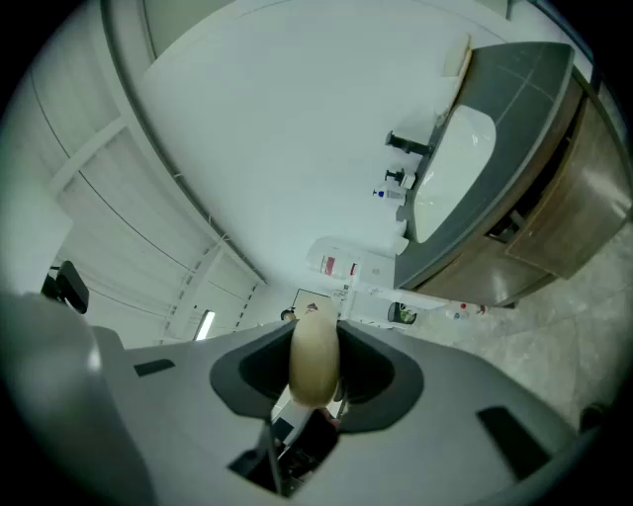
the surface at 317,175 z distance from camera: 31.6 in
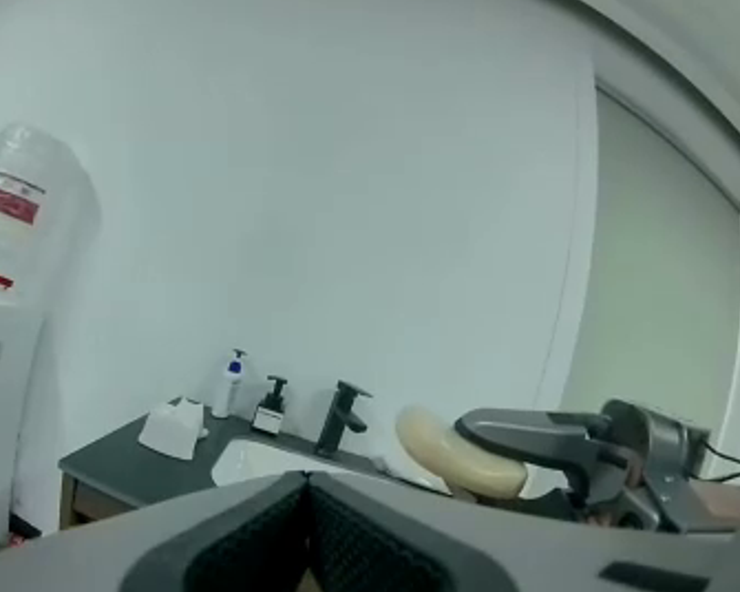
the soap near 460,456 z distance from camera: 7.5 in
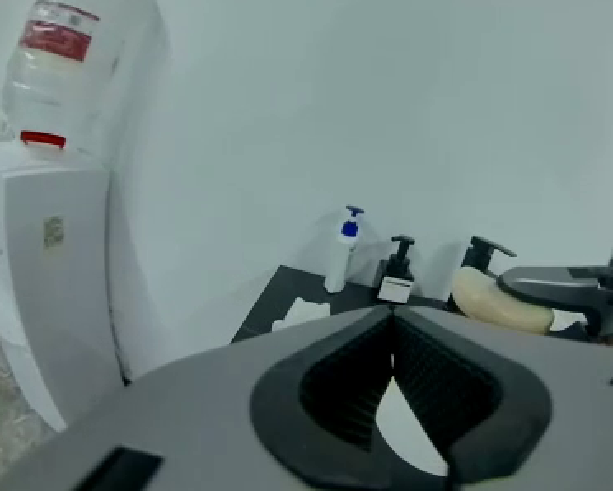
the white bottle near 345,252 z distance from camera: 18.6 in
